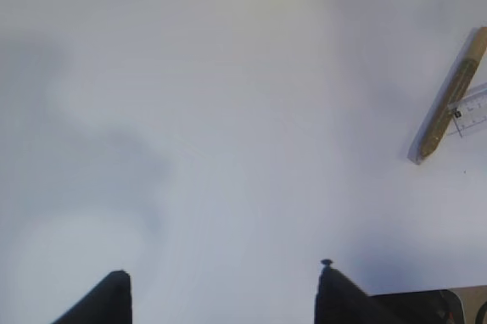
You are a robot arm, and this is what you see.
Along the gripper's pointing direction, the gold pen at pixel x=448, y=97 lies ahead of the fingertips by 25.9 cm.
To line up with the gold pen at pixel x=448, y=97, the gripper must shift right.
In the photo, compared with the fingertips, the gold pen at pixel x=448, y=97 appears higher.
